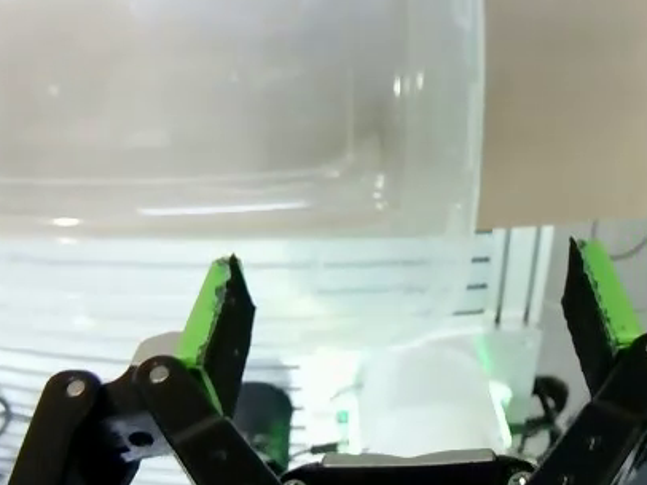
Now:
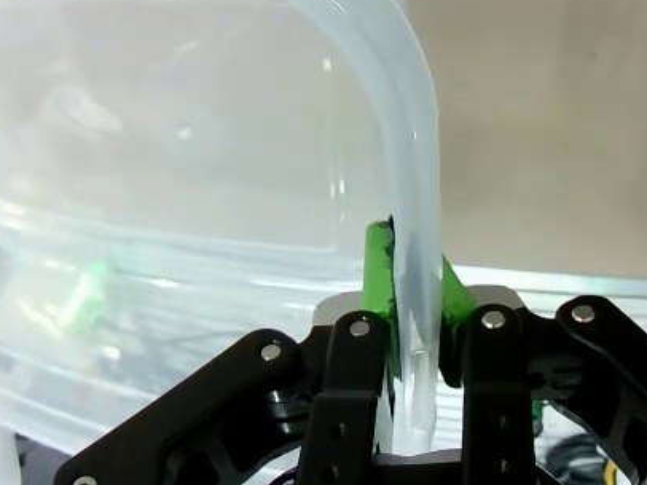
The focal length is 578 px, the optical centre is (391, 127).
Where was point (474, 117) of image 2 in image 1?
[81, 46]
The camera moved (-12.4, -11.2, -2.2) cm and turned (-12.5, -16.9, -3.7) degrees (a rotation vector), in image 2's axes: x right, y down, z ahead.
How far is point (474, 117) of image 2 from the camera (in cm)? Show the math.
Same point in image 1: (81, 46)
Lens distortion: too large to triangulate
Estimated depth ≈ 32.5 cm
